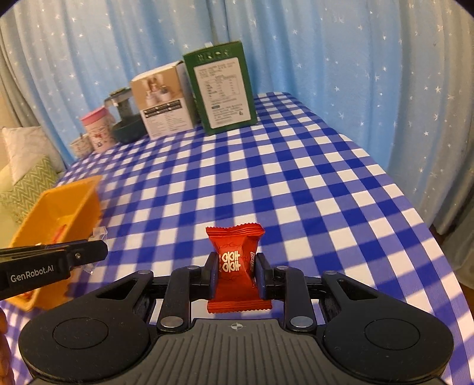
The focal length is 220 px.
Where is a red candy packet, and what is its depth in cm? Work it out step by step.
Pixel: (234, 243)
Endpoints: (233, 226), (239, 311)
Size in pixels = √((239 - 233)² + (311 - 226)²) = 85 px
Real size ≈ 5.5 cm
Distance = focal length · real size / size in pixels = 220 · 5.5 / 85 = 14.2 cm
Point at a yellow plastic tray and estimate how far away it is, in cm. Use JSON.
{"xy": [73, 205], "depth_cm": 37.9}
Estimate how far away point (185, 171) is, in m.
0.408
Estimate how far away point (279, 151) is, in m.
0.392
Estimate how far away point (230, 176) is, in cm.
37.3
